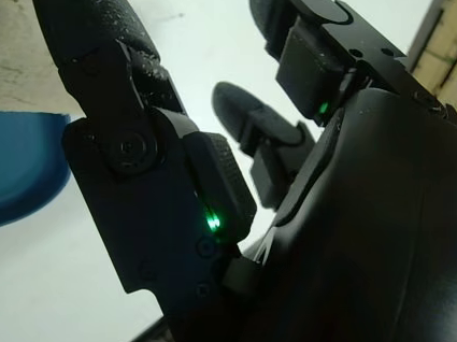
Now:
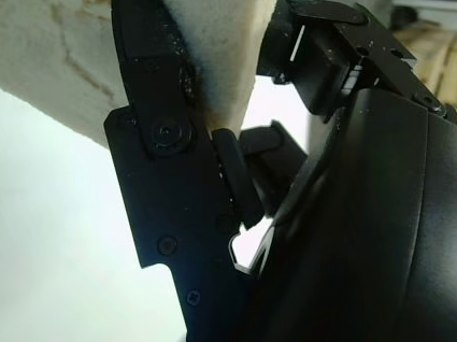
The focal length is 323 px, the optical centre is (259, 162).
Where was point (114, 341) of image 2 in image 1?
hidden
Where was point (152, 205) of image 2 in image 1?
on the gripper
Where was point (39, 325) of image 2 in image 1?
[105, 264]
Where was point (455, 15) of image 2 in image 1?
out of view
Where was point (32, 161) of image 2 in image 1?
hidden
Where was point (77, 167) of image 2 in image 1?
hidden
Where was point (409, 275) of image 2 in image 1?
on the gripper
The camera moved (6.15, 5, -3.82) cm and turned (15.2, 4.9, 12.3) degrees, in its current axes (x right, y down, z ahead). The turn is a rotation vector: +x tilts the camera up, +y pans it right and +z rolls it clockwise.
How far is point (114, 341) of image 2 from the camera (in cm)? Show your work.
In image 1: hidden, so can't triangulate
Depth: about 36.1 cm
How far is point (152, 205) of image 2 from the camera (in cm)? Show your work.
In image 1: it moves with the camera, so can't triangulate
Depth: about 7.0 cm
